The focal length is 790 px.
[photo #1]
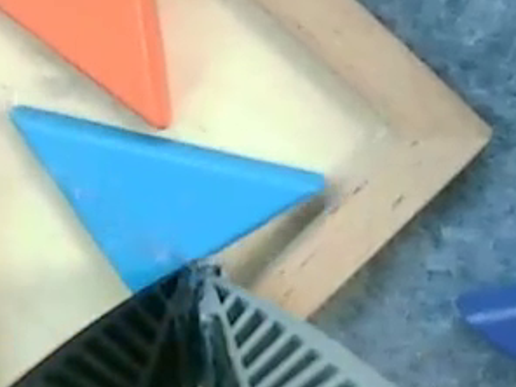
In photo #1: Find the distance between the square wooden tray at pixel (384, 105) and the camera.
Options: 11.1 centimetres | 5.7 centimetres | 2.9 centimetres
11.1 centimetres
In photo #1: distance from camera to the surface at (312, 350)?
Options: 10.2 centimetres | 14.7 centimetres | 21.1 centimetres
10.2 centimetres
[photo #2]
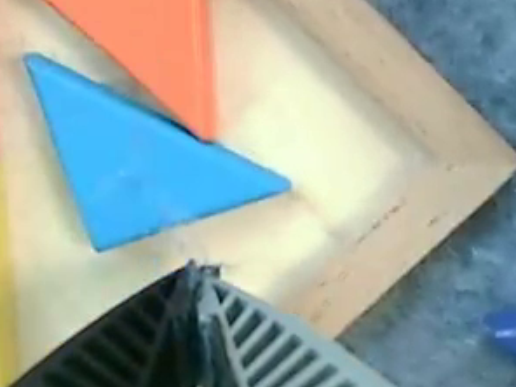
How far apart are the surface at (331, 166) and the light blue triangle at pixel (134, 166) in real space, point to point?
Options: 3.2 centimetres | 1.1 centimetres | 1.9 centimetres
3.2 centimetres
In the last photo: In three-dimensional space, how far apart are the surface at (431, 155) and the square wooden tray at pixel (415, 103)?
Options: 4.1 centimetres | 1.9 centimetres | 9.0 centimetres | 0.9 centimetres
0.9 centimetres
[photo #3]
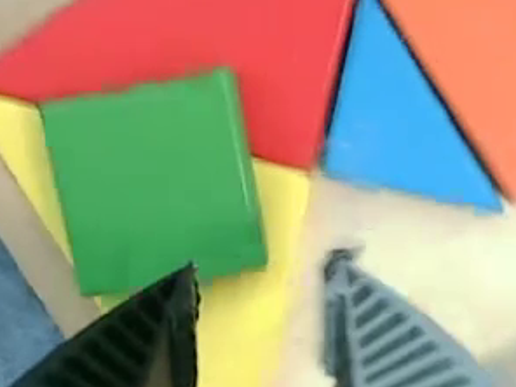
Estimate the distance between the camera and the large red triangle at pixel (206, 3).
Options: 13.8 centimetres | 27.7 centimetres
13.8 centimetres
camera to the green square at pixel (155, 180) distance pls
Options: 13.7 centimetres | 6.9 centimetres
13.7 centimetres
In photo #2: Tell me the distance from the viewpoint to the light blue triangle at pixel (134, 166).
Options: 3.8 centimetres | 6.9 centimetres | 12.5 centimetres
12.5 centimetres
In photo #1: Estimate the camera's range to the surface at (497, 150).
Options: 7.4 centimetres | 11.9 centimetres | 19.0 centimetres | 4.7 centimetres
11.9 centimetres
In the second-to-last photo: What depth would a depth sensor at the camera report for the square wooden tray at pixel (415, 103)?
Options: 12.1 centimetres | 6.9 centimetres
12.1 centimetres
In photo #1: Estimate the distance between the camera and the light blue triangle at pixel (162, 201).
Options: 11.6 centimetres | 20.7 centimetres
11.6 centimetres
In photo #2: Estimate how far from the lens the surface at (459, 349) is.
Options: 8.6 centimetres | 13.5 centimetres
13.5 centimetres
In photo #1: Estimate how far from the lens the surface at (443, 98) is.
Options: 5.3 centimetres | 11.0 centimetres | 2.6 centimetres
11.0 centimetres
